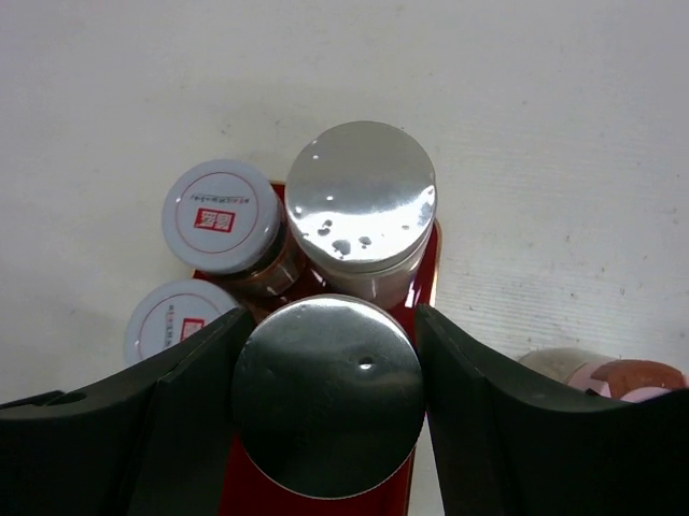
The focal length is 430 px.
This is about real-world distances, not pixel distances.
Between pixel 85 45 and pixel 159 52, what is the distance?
7.3 cm

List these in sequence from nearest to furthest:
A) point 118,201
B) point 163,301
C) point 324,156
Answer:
point 324,156 < point 163,301 < point 118,201

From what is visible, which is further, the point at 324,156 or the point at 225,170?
the point at 225,170

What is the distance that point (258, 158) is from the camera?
0.33 meters

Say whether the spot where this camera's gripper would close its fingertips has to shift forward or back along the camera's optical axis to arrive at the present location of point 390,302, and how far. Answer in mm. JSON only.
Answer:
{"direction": "forward", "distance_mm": 101}

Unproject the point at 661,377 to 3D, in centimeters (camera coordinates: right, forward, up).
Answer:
(13.1, 17.4, -4.8)

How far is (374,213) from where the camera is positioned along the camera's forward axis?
153 millimetres

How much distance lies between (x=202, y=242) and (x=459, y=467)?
165mm

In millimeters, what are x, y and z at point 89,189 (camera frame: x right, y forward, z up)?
(-208, 340, 59)

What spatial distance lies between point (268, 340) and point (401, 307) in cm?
17.4

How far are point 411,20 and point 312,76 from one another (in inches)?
3.81

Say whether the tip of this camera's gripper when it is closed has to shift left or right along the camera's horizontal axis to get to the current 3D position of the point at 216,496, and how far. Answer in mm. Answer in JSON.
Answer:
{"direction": "left", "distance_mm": 30}

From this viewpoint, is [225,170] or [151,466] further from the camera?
[225,170]

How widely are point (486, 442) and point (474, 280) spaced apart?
0.23m

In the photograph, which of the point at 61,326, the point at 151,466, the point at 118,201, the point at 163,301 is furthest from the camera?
the point at 118,201

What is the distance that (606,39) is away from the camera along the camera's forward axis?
0.33 m

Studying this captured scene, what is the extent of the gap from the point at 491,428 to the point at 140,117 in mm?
375

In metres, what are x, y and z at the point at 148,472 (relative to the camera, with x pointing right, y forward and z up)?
(-0.035, 0.075, -0.038)

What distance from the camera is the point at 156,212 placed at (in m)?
0.33

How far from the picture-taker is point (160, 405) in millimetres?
80

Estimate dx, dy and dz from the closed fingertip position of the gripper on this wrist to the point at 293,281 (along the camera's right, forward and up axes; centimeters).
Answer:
(-3.2, 14.4, 0.6)

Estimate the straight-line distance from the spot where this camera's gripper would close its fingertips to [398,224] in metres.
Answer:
0.04

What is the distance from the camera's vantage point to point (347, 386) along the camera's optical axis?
0.388 ft

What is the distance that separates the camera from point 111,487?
65 mm

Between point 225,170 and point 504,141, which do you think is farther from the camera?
point 504,141

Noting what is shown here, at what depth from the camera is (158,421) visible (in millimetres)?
79

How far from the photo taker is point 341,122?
33.4 cm
